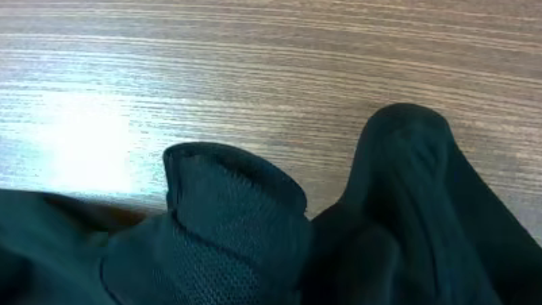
How much distance separates the camera from the surface at (x=357, y=107)?
281 mm.

Is the surface at (x=122, y=77) more distant from the camera than 400 mm?
No.

Along the viewing direction, how far away is the surface at (x=368, y=99)?
281 mm.

the camera and the surface at (x=495, y=11) less than 100 mm apart?
No.

Depth to the surface at (x=425, y=7), please.
280 mm.

How far do you reckon the surface at (x=279, y=120) is from the surface at (x=122, y=77)?
121 mm.

